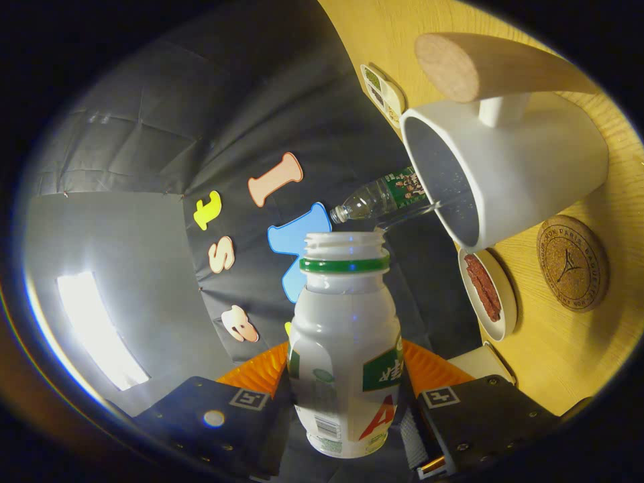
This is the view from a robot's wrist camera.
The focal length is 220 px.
the small white dish at (496, 310) observed depth: 23.9 centimeters.
farther object (the white plastic juice bottle at (344, 349) | the white cup at (517, 164)): The white plastic juice bottle.
the small white tray at (383, 90) z distance from camera: 29.8 centimeters.
viewer distance to the spot at pixel (251, 307): 95.5 centimeters.
camera range gap the spot at pixel (239, 224) over the spot at pixel (358, 139): 25.8 centimeters.
camera-to-spot at pixel (447, 254) distance: 59.1 centimeters.
